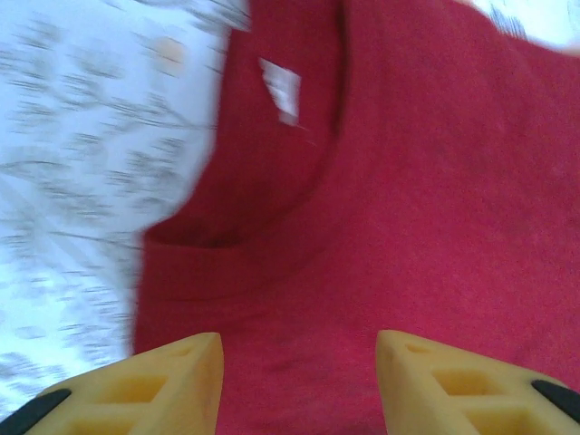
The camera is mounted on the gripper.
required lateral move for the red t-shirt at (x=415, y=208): Right.
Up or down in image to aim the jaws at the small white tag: Up.
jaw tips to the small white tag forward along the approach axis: 12.0 centimetres.
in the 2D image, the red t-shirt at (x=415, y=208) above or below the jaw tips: Above.
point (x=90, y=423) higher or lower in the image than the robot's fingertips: Lower.
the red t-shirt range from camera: 18.7 centimetres.
